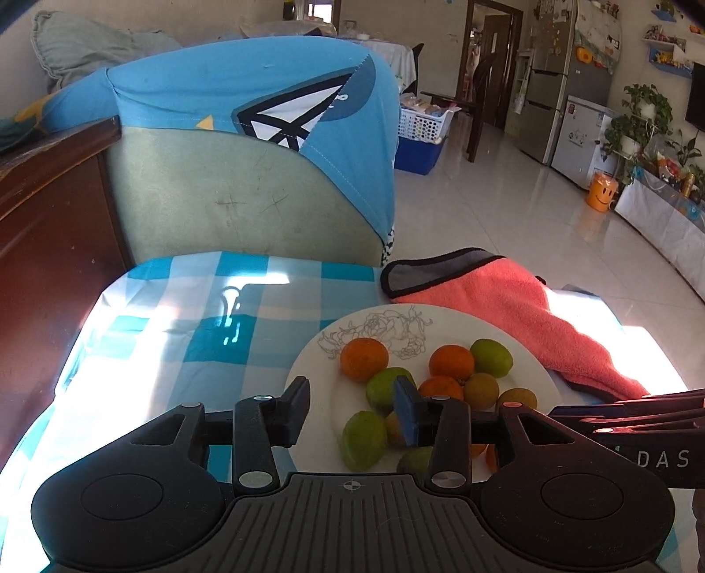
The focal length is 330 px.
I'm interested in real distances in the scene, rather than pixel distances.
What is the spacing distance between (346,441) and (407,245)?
37.36 inches

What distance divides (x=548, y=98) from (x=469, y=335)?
3.17 m

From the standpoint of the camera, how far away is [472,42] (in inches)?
129.73

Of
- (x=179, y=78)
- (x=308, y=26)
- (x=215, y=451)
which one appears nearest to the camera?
(x=215, y=451)

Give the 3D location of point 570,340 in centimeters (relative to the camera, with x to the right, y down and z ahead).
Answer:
(19.3, 3.2, 24.6)

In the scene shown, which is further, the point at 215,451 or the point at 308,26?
the point at 308,26

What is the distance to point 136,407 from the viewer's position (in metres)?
0.20

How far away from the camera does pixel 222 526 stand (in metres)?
0.05

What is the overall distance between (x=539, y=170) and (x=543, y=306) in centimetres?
265.3

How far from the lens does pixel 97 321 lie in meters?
0.26

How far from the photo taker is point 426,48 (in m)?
3.35

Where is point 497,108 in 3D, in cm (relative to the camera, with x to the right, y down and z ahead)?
(190.5, -259.0, 349.4)

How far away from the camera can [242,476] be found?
0.203ft

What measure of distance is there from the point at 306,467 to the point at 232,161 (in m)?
0.28

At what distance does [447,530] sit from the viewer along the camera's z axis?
46 mm

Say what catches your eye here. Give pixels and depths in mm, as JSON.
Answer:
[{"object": "green round fruit", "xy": [365, 438], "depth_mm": 178}, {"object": "blue-and-white checked tabletop", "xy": [176, 326], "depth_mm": 269}]

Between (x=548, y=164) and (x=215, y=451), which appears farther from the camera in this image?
(x=548, y=164)

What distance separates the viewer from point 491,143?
273.6 cm
